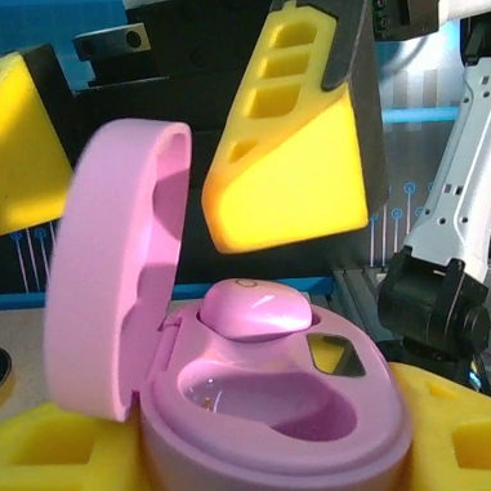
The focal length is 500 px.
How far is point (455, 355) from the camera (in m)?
0.42
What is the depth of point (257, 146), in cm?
9.8
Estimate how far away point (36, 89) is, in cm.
16.4
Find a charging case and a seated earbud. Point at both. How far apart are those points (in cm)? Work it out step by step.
Charging case: pixel (257, 436), depth ≈ 6.7 cm
Seated earbud: pixel (245, 309), depth ≈ 9.0 cm
Difference across the image ≈ 1.3 cm
Depth difference = 9.0 - 6.7 = 2.3 cm
Total distance = √(difference across the image² + depth difference²) = √(1.3² + 2.3²) = 2.6 cm
